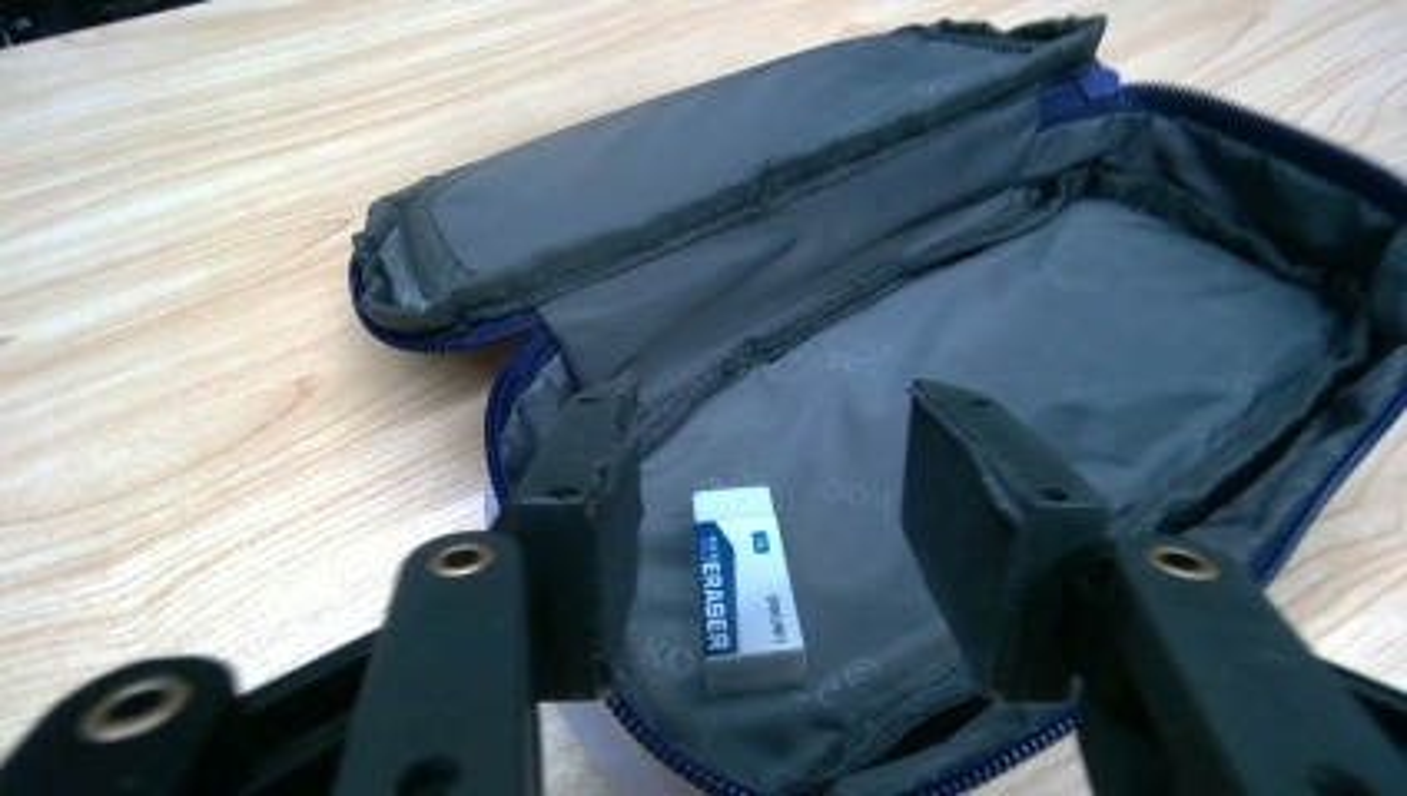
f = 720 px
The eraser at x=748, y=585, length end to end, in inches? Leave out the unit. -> 1.6
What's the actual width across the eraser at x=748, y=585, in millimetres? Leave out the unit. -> 18
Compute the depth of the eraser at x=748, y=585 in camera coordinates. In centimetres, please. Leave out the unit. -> 14.1
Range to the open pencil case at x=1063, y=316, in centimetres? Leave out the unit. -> 19.5
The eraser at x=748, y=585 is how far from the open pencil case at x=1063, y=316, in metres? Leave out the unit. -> 0.120
